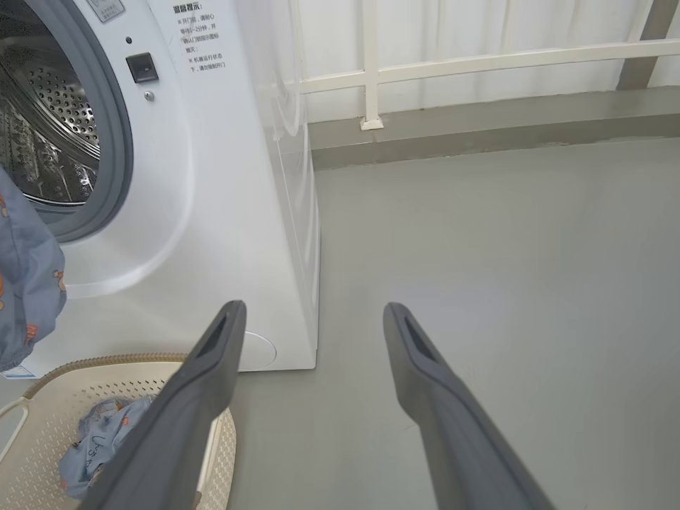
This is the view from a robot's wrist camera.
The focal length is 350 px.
**Question:** Estimate how far from the lens point (318, 448) is.
**Answer:** 45.8 centimetres.

**Question:** How far is point (164, 30) located from point (557, 64)?
**Answer:** 113.3 centimetres.

**Question:** Let me know the depth of point (164, 30).
**Answer:** 24.2 centimetres.

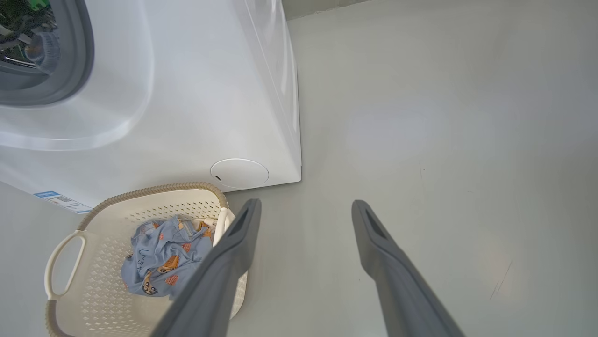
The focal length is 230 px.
**Question:** Estimate how far from the lens point (279, 292) is.
**Answer:** 37.5 centimetres.

**Question:** How far is point (527, 238) located from point (335, 245)?
**Answer:** 29.3 centimetres.

**Question:** Let me know the depth of point (129, 208).
**Answer:** 40.3 centimetres.

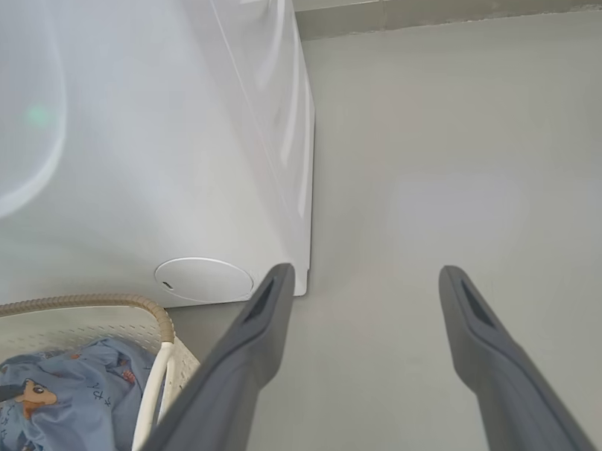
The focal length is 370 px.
**Question:** Estimate how far from the lens point (583, 127) is.
**Answer:** 54.2 centimetres.

**Question:** How far is point (289, 119) located from point (487, 77)?
**Answer:** 47.4 centimetres.

**Question:** Let me know the depth of point (105, 251).
**Answer:** 39.4 centimetres.

